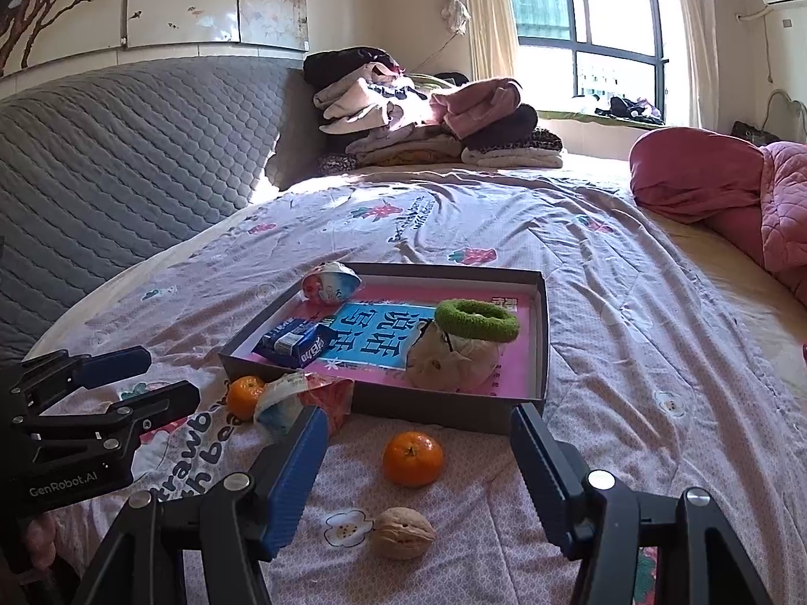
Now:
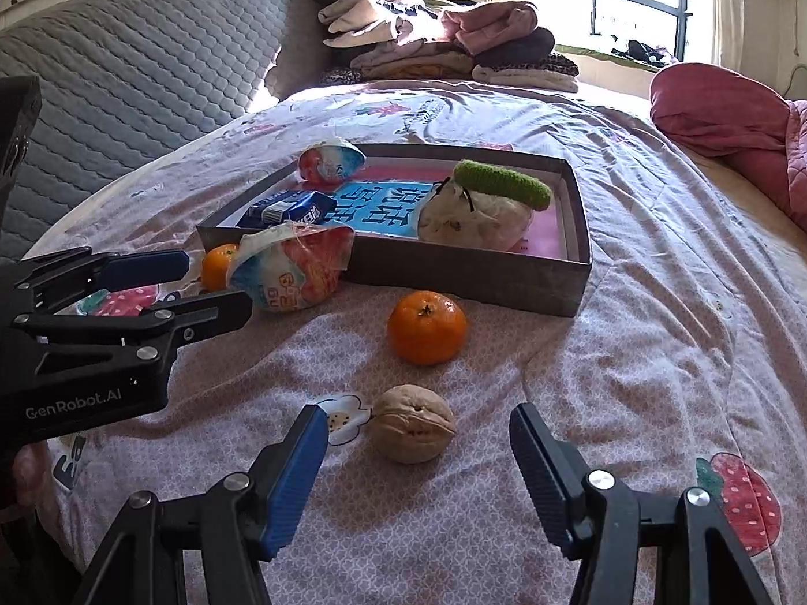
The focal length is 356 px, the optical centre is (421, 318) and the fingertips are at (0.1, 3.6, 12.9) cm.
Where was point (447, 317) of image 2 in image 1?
[426, 455]
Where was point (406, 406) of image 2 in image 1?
[396, 523]
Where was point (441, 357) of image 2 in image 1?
[424, 482]
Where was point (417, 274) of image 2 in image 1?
[407, 410]
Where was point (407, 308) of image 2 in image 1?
[397, 448]
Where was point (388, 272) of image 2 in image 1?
[383, 408]
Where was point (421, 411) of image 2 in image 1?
[407, 527]
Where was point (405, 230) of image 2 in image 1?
[397, 360]
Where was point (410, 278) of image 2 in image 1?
[401, 412]
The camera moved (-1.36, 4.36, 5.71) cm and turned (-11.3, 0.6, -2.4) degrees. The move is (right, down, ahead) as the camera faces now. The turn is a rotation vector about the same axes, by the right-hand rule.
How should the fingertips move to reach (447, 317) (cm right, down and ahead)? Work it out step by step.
Same point in image 1: (426, 455)
Lens distortion: too large to triangulate
Depth by eye ≈ 16.9 cm
Right of the camera = (x − centre x) × depth / focal length = (447 − 421) × 16.9 / 356 = 1.2 cm
Down from the camera = (y − centre y) × depth / focal length = (317 − 318) × 16.9 / 356 = 0.0 cm
Offset = (right, down, depth) − fingertips = (1.2, 0.0, 16.9) − (0.1, 3.6, 12.9) = (1.1, -3.6, 4.0) cm
If I closed now, would that point be between the fingertips? no
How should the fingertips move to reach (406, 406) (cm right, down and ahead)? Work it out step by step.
Same point in image 1: (396, 523)
Lens distortion: too large to triangulate
Depth by eye ≈ 13.6 cm
Right of the camera = (x − centre x) × depth / focal length = (406 − 421) × 13.6 / 356 = -0.6 cm
Down from the camera = (y − centre y) × depth / focal length = (406 − 318) × 13.6 / 356 = 3.4 cm
Offset = (right, down, depth) − fingertips = (-0.6, 3.4, 13.6) − (0.1, 3.6, 12.9) = (-0.7, -0.2, 0.7) cm
If I closed now, would that point be between the fingertips? maybe
